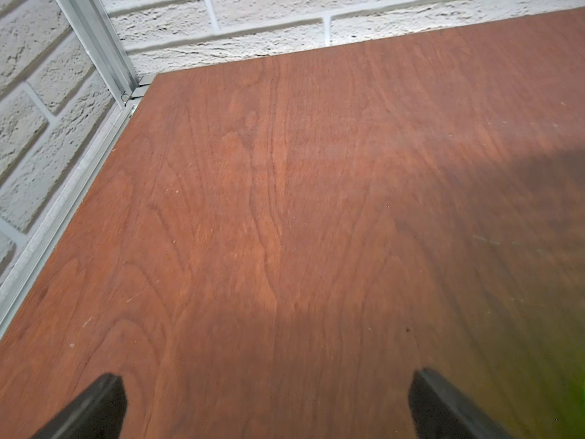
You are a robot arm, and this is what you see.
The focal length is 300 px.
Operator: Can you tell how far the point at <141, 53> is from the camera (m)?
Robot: 0.38
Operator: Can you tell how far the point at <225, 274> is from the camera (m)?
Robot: 0.20
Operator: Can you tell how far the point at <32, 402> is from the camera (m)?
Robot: 0.17
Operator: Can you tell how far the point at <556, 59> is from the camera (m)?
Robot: 0.28
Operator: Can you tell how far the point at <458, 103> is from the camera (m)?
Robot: 0.26
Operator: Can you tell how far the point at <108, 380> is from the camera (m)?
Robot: 0.09
